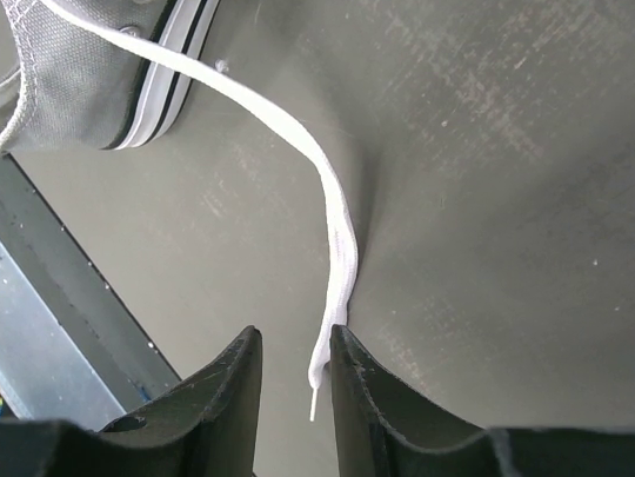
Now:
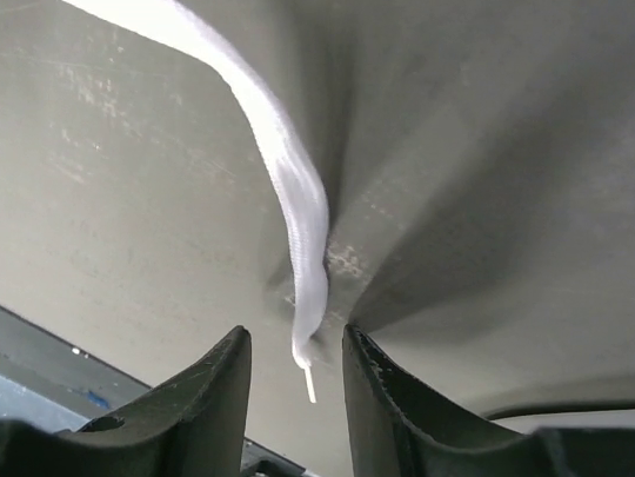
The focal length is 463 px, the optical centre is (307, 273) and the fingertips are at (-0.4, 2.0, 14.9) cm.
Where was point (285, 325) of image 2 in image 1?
[310, 353]
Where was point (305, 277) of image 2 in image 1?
[332, 310]
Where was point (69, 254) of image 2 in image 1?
[186, 264]
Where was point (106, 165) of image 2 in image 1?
[236, 207]
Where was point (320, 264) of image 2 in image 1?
[344, 305]
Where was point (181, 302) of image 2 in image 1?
[244, 318]
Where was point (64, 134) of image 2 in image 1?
[220, 183]
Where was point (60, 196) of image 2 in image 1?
[199, 221]
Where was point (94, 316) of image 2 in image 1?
[179, 316]
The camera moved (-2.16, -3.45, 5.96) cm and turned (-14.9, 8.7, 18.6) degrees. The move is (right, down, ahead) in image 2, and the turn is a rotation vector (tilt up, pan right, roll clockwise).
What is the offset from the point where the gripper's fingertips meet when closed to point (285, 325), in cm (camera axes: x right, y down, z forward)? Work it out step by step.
Same point in image 1: (310, 353)
Lens distortion: small
With the camera's turn undone = (310, 353) rotated by (14.9, -8.7, -18.6) degrees = (246, 240)
Disparity in y = 240 - 325 = -85 px
Pixels from centre = 240 - 273 = -33 px
Depth = (focal length · move down - pixels from centre · move ahead) / disparity = (463 · (-3.45) - (-33) · 5.96) / (-85) = (-1597.35 - (-196.68)) / (-85) = -1400.67 / (-85) = 16.5 cm
Right of the camera = (x - centre x) · depth / focal length = (285 - 307) · 16.5 / 463 = -0.8 cm
Down from the camera = (y - centre y) · depth / focal length = (325 - 273) · 16.5 / 463 = 1.9 cm
From the fingertips = (right, down, depth) - fingertips = (-0.8, 1.9, 16.5) - (-0.4, 2.0, 14.9) = (-0.4, -0.1, 1.6) cm
Between the fingers? maybe
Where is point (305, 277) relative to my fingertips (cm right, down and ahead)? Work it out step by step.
Same point in image 1: (332, 310)
Lens distortion: small
With the camera's turn undone = (332, 310) rotated by (14.9, -8.7, -18.6) degrees = (253, 192)
Disparity in y = 192 - 277 = -85 px
Pixels from centre = 192 - 273 = -81 px
Depth = (focal length · move down - pixels from centre · move ahead) / disparity = (463 · (-3.45) - (-81) · 5.96) / (-85) = (-1597.35 - (-482.76)) / (-85) = -1114.59 / (-85) = 13.1 cm
Right of the camera = (x - centre x) · depth / focal length = (305 - 307) · 13.1 / 463 = -0.1 cm
Down from the camera = (y - centre y) · depth / focal length = (277 - 273) · 13.1 / 463 = 0.1 cm
From the fingertips = (right, down, depth) - fingertips = (-0.1, 0.1, 13.1) - (-0.4, 2.0, 14.9) = (0.3, -1.9, -1.8) cm
Between the fingers? no
